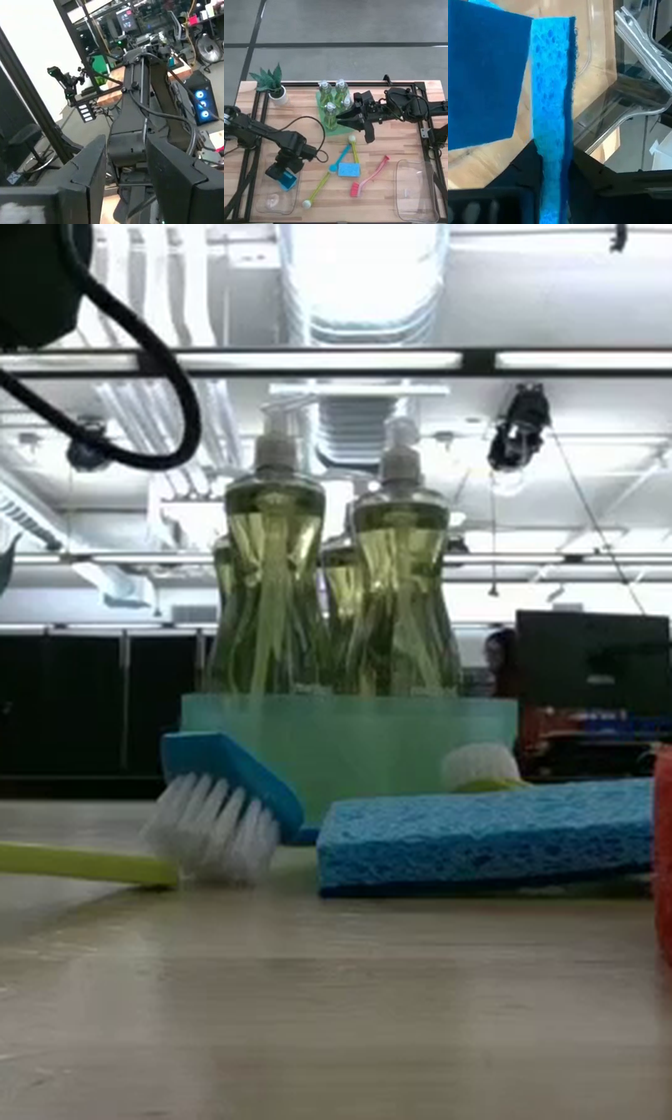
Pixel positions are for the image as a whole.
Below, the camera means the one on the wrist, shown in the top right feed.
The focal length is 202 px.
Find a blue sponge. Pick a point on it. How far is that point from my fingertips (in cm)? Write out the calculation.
Where the fingertips would meet: pixel (554, 149), depth ≈ 11.0 cm
Blue sponge: pixel (552, 106), depth ≈ 7.8 cm
Ahead = object depth - fingertip depth = 7.8 - 11.0 = -3.2 cm
Right of the fingertips ≈ -0.4 cm
Down from the fingertips ≈ -2.2 cm
Straight-line distance = sqrt(ahead^2 + right^2 + down^2) = sqrt((-3.2)^2 + (-0.4)^2 + (-2.2)^2) = 3.9 cm
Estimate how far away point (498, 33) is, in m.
0.147
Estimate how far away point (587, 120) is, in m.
0.314
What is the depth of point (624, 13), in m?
0.259
